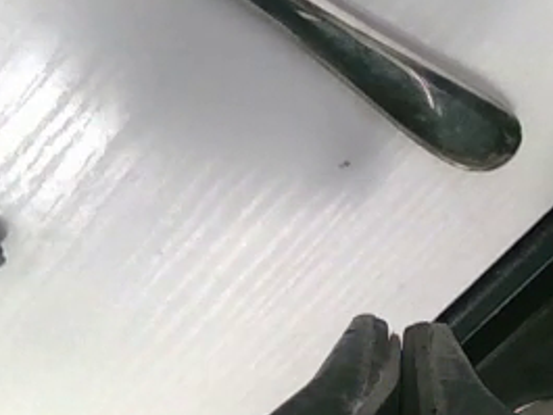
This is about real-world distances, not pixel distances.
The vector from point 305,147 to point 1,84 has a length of 5.5 centimetres.
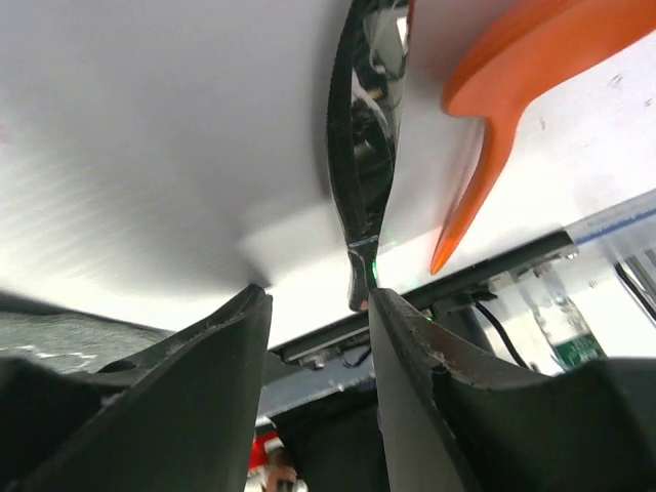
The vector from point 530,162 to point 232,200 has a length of 9.9 centimetres.
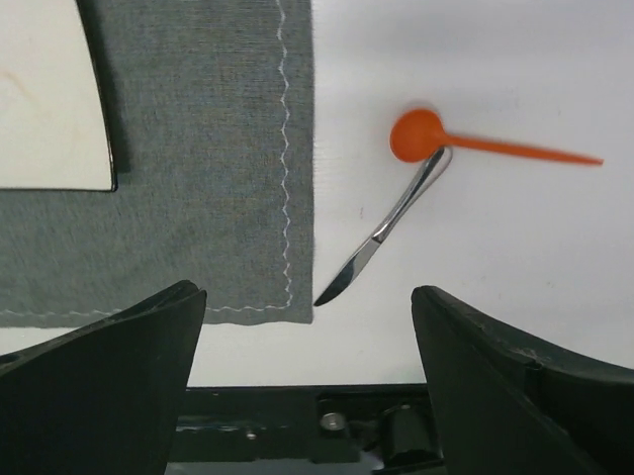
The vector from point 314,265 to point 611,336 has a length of 31.2 centimetres.
